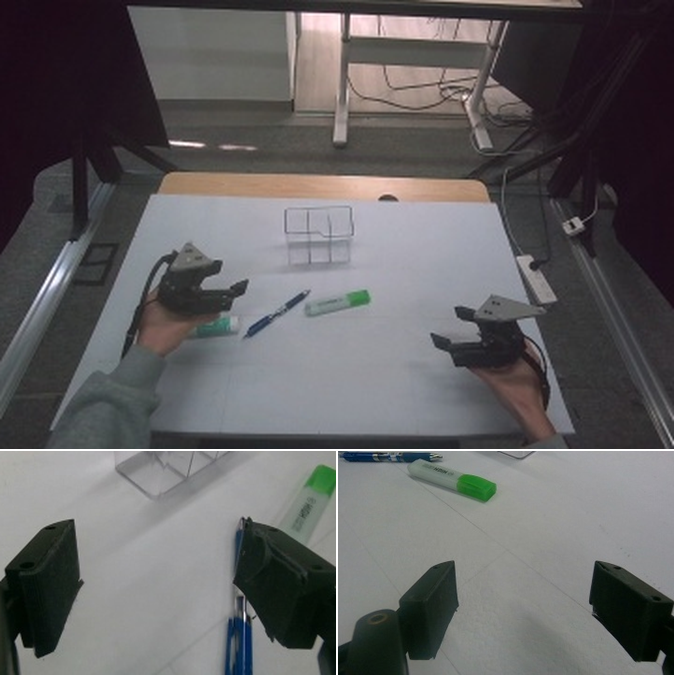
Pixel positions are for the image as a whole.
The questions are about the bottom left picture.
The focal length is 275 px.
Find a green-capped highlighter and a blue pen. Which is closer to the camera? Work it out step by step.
Green-capped highlighter: pixel (311, 503), depth ≈ 23.0 cm
Blue pen: pixel (240, 655), depth ≈ 17.0 cm
Compare the depths: 17.0 < 23.0
Closer: blue pen
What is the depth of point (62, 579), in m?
0.095
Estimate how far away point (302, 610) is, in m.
0.080
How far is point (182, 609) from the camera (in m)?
0.189
